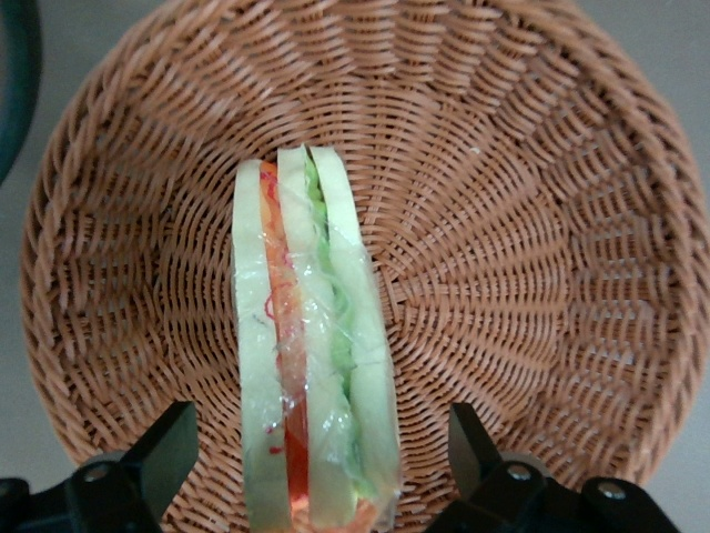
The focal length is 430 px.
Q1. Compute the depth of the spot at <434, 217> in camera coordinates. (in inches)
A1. Estimated at 8.4 in.

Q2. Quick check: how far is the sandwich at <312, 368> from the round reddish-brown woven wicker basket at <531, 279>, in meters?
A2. Straight line: 0.134 m.

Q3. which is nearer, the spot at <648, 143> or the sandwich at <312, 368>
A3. It's the sandwich at <312, 368>.

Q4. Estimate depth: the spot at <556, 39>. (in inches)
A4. About 6.5 in.

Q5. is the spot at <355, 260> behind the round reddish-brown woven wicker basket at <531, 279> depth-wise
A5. No.

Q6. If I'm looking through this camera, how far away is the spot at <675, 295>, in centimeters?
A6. 18.0 cm or so.

